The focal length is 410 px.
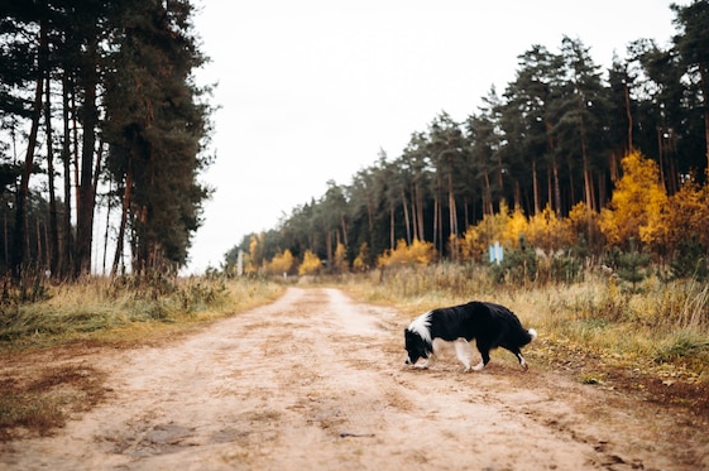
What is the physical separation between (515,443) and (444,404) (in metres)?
1.14

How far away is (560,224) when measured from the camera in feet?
110

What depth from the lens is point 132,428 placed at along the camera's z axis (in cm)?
367

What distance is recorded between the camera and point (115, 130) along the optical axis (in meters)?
15.0

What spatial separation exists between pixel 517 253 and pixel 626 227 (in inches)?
834

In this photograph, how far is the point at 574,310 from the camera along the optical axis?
28.9 feet

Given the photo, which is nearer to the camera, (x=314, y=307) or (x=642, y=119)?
(x=314, y=307)

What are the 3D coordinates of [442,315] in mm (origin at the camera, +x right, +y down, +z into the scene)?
(1328, 1189, 6168)

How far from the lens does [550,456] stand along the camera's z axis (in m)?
2.84

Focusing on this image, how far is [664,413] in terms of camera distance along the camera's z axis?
3.68 metres

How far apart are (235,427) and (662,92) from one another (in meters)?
44.4

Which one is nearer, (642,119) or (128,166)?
(128,166)

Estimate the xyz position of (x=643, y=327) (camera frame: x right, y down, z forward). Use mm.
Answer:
(4811, 1532, 6748)

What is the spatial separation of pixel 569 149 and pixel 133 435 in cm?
4233

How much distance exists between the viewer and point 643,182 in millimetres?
30929

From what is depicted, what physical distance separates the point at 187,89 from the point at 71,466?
19520 millimetres

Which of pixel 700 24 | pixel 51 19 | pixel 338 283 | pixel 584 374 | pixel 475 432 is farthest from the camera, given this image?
pixel 338 283

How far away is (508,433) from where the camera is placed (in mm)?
3287

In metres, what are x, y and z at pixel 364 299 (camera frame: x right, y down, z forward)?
(0.55, 3.32, 21.39)

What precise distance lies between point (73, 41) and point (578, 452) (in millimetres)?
14954

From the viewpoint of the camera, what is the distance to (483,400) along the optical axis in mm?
4250

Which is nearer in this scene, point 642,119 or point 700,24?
point 700,24

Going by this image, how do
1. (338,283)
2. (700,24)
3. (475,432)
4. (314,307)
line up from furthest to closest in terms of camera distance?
(338,283), (700,24), (314,307), (475,432)
